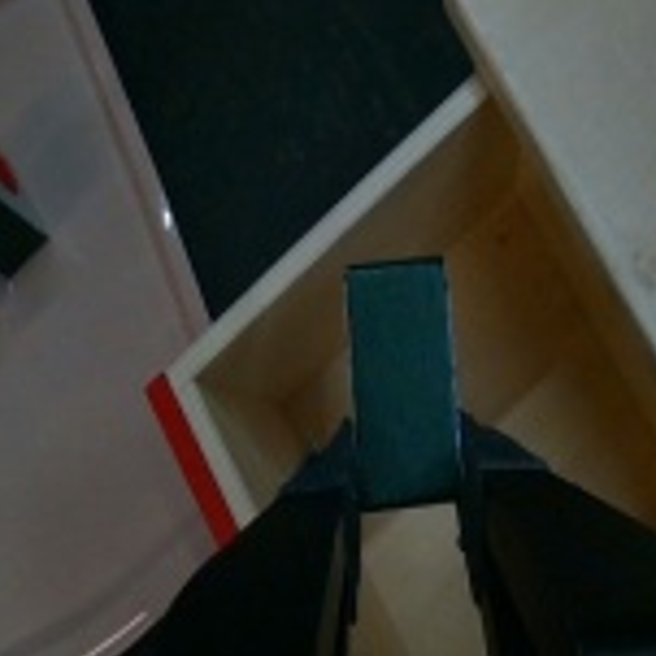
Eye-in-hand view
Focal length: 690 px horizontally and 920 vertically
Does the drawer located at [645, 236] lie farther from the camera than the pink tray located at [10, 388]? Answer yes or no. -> no
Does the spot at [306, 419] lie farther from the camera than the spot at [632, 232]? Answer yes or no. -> yes
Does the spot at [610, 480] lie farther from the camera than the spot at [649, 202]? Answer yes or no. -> yes
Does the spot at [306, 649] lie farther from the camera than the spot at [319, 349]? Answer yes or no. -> no
